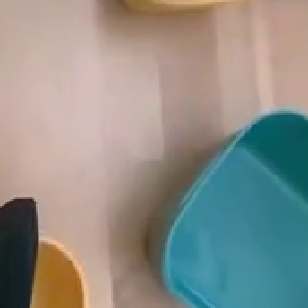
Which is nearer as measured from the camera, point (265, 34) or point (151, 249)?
point (151, 249)

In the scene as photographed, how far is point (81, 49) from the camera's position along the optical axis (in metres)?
0.42

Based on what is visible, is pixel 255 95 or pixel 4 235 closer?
pixel 4 235

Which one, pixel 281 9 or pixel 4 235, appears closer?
pixel 4 235

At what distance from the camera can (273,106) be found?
18.48 inches

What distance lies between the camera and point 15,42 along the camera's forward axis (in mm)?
408

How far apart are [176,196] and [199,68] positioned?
10.4 centimetres

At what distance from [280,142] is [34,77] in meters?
0.18

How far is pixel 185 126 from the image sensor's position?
0.45 meters

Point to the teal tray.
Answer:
(271, 273)

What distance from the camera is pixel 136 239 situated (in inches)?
16.96

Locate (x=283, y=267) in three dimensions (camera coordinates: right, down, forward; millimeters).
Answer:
(101, 89, 464)

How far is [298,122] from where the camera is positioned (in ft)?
1.29

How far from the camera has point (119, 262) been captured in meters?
0.43

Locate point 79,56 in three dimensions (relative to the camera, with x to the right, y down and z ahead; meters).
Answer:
(-0.055, -0.072, 0.422)

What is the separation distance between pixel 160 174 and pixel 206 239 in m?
0.06

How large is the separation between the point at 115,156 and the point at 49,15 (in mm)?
114

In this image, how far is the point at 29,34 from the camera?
411mm
